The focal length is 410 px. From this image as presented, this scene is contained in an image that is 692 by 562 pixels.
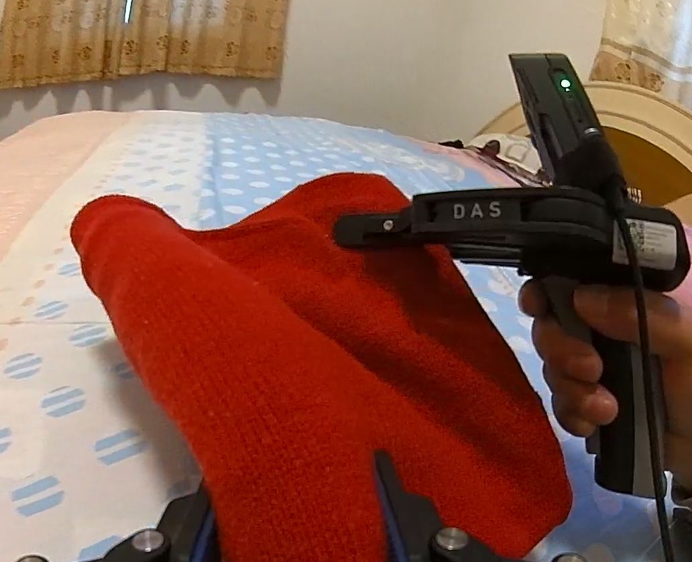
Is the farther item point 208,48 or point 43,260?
point 208,48

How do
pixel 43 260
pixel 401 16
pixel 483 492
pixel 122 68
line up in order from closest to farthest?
pixel 483 492, pixel 43 260, pixel 122 68, pixel 401 16

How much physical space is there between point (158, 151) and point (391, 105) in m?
1.85

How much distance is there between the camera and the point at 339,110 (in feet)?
7.19

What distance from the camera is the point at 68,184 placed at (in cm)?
51.3

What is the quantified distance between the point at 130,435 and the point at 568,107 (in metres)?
0.28

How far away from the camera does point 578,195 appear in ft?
0.42

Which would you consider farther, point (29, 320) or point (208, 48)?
point (208, 48)

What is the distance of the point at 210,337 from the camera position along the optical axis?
11.5cm

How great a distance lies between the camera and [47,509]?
5.53 inches

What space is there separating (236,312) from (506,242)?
0.349ft

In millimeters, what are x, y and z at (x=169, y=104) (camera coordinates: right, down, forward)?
(-874, -968, 1876)

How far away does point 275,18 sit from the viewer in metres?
1.77

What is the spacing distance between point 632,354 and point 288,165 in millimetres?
688

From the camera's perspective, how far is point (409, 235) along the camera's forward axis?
0.616 feet

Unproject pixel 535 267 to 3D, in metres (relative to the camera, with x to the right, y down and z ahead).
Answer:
(0.093, -0.010, 0.187)

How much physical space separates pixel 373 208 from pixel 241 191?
0.40m

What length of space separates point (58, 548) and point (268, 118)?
1.38m

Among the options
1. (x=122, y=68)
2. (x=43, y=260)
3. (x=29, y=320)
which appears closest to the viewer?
(x=29, y=320)

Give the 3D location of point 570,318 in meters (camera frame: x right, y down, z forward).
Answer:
(0.102, 0.013, 0.166)

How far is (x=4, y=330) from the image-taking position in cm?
24.3

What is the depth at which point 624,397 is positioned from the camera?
146mm

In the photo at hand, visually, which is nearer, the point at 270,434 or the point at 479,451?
the point at 270,434
